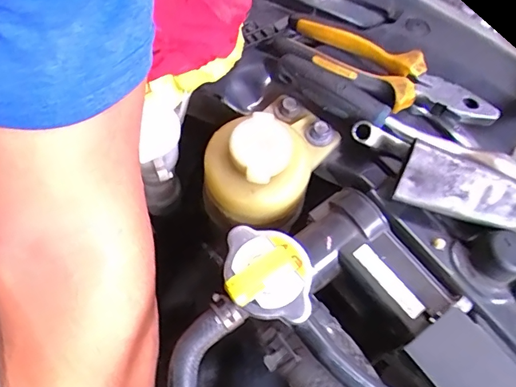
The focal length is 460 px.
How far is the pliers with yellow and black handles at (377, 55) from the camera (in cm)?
35.1
